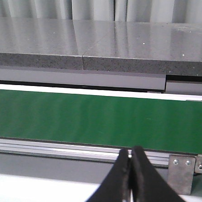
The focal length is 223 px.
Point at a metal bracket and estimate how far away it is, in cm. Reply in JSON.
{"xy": [181, 172], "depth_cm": 30.0}
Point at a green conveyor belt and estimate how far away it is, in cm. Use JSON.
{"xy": [107, 118], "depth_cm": 36.3}
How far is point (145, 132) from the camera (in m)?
0.330
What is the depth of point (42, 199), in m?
0.310
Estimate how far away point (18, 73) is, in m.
0.653
